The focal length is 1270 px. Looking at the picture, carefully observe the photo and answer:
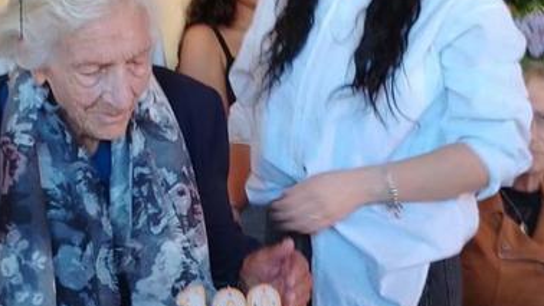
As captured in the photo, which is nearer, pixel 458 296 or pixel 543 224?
pixel 458 296

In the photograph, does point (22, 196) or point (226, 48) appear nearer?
point (22, 196)

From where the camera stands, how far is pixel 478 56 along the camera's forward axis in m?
2.05

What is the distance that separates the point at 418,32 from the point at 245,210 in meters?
0.56

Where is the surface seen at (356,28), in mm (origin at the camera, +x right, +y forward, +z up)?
(140, 2125, 208)

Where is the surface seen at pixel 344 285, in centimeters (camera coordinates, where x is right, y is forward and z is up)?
(12, 211, -22)

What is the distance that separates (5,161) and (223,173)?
43 centimetres

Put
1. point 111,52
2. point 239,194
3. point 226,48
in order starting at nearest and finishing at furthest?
point 111,52, point 239,194, point 226,48

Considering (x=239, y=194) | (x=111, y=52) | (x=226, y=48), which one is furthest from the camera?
(x=226, y=48)

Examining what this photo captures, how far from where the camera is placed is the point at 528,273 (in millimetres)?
2717

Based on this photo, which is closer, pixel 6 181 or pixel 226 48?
pixel 6 181

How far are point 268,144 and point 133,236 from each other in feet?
1.15

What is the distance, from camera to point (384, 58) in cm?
205

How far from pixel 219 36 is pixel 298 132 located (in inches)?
44.5

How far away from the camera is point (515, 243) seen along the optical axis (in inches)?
107

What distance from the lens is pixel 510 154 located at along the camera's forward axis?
208cm

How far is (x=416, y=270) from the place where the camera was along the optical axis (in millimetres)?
2111

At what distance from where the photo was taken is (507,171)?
6.84ft

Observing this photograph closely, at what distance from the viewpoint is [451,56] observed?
6.81 feet

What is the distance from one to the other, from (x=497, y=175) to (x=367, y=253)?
0.25 meters

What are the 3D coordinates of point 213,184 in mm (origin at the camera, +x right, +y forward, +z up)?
(-101, 2191, -55)

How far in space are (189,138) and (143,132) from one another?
0.14 metres

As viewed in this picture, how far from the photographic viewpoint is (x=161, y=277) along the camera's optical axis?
77.5 inches
